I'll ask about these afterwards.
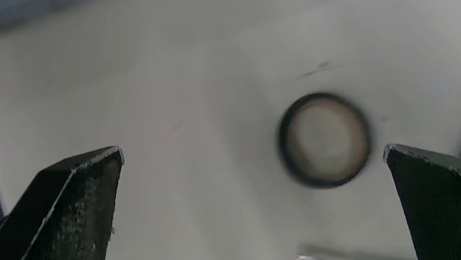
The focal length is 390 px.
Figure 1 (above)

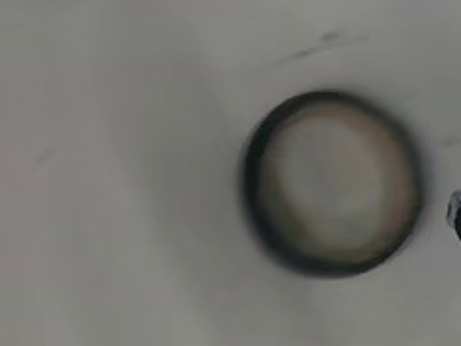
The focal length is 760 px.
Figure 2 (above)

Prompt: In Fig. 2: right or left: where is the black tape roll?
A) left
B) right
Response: B

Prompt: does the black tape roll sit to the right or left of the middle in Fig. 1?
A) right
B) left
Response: A

